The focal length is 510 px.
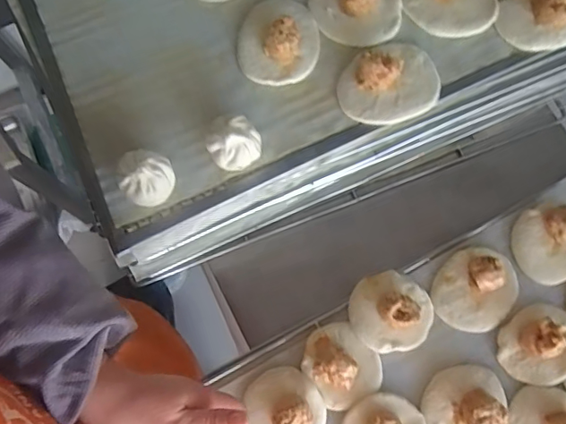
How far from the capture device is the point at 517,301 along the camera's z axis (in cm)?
57.2

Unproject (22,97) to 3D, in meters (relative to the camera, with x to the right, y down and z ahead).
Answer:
(-0.778, -0.344, 1.531)

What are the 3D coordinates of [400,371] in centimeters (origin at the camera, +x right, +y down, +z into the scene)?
(12.8, 17.4, 55.7)

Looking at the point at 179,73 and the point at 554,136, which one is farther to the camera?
the point at 554,136

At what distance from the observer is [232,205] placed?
53.1cm

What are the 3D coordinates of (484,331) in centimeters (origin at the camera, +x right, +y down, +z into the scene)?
(22.1, 13.1, 56.1)

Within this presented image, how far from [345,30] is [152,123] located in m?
0.23

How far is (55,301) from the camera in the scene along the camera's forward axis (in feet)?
1.13

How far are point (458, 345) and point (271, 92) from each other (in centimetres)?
34.1

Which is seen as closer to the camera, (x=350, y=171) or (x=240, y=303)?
(x=350, y=171)

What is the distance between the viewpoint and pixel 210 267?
683 mm

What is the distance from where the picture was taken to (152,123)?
54.5 centimetres

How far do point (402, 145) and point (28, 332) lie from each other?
416mm

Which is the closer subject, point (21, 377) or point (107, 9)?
point (21, 377)

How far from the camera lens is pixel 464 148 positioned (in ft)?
2.15

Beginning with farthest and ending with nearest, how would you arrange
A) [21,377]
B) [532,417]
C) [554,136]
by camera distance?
[554,136], [532,417], [21,377]

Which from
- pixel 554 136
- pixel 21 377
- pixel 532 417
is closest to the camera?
pixel 21 377

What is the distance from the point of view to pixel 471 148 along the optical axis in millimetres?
660

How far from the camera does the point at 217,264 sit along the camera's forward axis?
678 millimetres

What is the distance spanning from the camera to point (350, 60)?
552 mm

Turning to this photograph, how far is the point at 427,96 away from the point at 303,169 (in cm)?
15.0

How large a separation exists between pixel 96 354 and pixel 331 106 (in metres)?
0.34

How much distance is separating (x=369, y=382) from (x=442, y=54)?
1.190 ft
